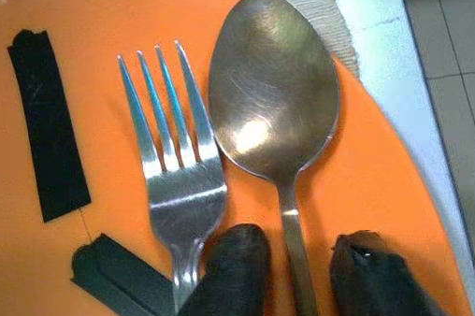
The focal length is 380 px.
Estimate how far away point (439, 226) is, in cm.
10.3
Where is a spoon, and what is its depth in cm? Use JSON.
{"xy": [274, 91], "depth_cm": 11.2}
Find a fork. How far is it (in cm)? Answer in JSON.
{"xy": [186, 187], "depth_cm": 11.2}
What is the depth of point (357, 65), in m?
0.125
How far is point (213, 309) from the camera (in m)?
0.067
